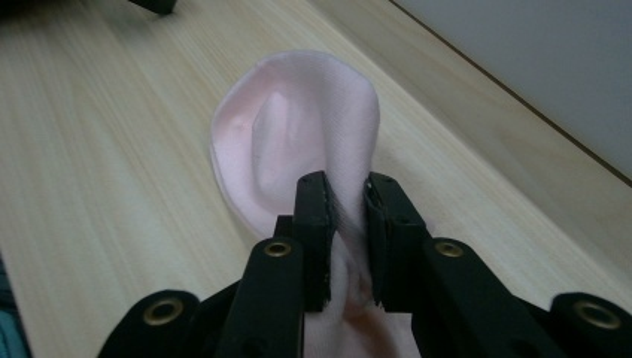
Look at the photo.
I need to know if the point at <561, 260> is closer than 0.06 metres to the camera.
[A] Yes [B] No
B

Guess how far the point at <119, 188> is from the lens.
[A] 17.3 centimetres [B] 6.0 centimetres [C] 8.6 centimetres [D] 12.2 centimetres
A

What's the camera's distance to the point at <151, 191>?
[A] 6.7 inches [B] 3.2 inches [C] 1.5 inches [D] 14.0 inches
A

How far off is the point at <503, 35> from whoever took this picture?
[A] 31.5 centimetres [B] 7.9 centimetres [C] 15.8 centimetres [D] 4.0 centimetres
C

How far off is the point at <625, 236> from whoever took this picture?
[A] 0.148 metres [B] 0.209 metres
A

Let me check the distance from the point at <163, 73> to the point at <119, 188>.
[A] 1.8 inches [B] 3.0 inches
B

